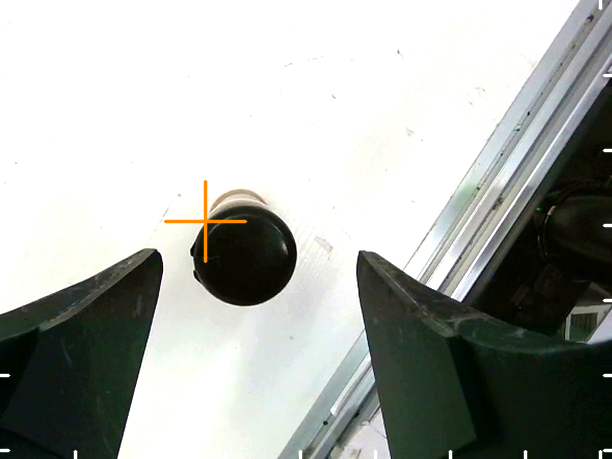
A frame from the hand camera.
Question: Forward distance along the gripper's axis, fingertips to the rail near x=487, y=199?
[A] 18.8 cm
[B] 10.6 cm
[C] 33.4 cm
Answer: [B] 10.6 cm

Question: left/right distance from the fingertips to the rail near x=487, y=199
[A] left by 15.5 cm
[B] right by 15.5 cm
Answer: [B] right by 15.5 cm

